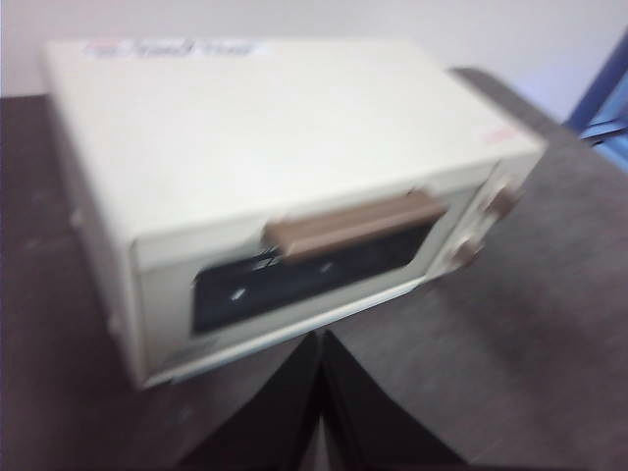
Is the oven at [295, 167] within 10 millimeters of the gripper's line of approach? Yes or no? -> no
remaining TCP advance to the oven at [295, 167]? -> 0.177 meters
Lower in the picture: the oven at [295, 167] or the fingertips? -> the fingertips
